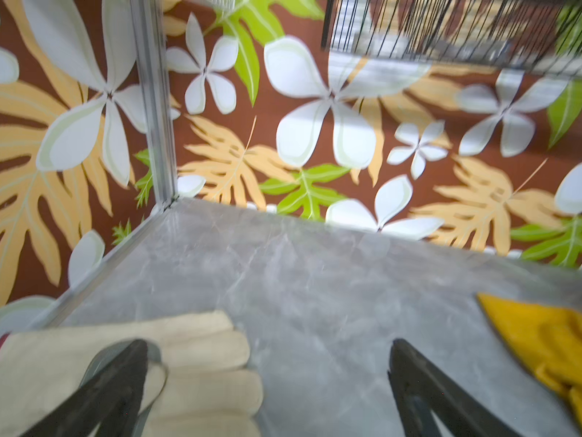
Distance, the cream glove at column 185, row 341 to the point at column 486, row 279? Measure in millimetres. Number only.
Answer:
477
For my depth test, please say which of the point at column 82, row 85 and the cream glove at column 185, row 341 is the farther object.
Answer:
point at column 82, row 85
Find the depth of the point at column 55, row 295. Measure in millimetres. Number only.
Answer:
311
Verify: the point at column 158, row 394 has smaller depth from the camera than the point at column 362, row 222. True or false?
Answer:
True
Estimate depth: the point at column 535, row 265. Measure in millimetres. Number only.
Answer:
501
What's the camera's distance to the point at column 486, row 279? Measure in millimetres. Number only.
Answer:
442
Is the gap between the camera and the point at column 153, row 106 smaller than 300mm? True or false?
Answer:
False
